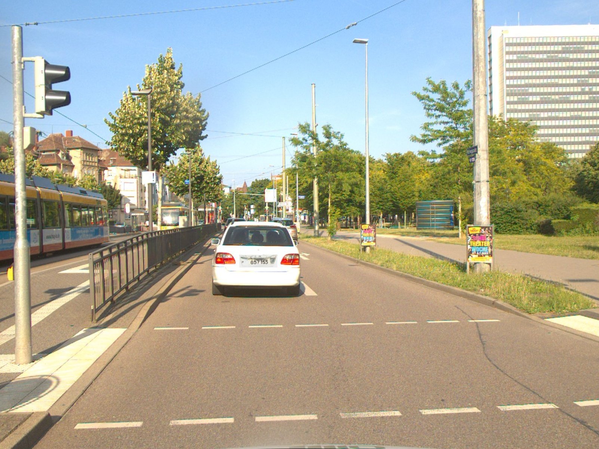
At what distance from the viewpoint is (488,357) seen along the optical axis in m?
6.73

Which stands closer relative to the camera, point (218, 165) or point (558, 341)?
point (558, 341)

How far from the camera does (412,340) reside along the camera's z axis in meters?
7.75

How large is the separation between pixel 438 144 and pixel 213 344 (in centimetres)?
2949

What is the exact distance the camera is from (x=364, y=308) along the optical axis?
34.6 ft

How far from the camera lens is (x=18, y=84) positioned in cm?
645

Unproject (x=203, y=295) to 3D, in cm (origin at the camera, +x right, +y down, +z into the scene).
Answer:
(-194, 137, 1225)

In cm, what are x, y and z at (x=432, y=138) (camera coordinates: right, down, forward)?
(764, -471, 3453)

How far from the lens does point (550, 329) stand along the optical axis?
844 centimetres

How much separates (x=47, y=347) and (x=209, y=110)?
13766mm

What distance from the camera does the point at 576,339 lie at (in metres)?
7.69

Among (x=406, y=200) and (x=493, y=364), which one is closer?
(x=493, y=364)

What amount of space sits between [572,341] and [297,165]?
28846 mm

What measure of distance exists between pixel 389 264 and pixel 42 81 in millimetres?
14172

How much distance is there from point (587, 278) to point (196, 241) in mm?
22658

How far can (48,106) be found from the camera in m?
6.46

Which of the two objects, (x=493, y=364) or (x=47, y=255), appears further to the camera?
(x=47, y=255)

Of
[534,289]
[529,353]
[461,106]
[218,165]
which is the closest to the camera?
[529,353]

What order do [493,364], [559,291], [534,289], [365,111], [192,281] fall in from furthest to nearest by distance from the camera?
[365,111] > [192,281] > [534,289] > [559,291] > [493,364]

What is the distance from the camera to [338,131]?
37.0m

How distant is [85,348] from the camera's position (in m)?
7.27

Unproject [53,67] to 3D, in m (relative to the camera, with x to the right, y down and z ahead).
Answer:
(-2.64, -1.61, 6.50)

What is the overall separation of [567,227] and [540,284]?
25.8 meters
